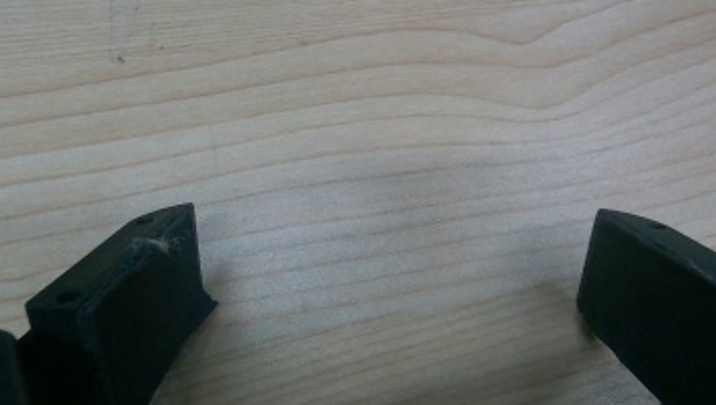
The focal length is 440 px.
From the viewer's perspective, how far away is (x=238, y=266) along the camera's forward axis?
106mm

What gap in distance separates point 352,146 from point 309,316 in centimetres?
4.8

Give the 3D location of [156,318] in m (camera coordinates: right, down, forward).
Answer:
(-0.034, 0.019, 0.072)

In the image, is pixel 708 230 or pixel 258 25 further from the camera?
pixel 258 25

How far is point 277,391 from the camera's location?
93 mm

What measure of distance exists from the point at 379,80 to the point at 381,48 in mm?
13

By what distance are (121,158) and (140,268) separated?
0.062 m

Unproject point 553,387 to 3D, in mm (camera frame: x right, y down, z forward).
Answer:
(43, 41, 97)

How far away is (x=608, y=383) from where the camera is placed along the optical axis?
0.098m

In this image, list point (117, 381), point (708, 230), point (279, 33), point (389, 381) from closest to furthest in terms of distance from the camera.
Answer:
1. point (117, 381)
2. point (389, 381)
3. point (708, 230)
4. point (279, 33)

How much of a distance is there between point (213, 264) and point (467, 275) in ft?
0.201

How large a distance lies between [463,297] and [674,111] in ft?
0.291

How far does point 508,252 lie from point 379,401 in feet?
0.157

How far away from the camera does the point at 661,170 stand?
0.124 m

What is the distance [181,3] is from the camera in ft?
0.469

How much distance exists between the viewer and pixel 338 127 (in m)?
0.126

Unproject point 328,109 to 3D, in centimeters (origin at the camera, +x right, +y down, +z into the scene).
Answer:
(-0.9, -2.7, 12.8)

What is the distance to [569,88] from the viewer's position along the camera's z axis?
0.135 metres

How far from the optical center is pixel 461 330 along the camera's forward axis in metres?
0.101

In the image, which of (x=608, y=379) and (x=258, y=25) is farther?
(x=258, y=25)

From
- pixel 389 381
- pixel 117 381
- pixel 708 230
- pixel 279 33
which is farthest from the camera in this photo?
pixel 279 33

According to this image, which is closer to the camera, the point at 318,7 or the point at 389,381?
the point at 389,381

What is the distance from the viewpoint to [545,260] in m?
0.110
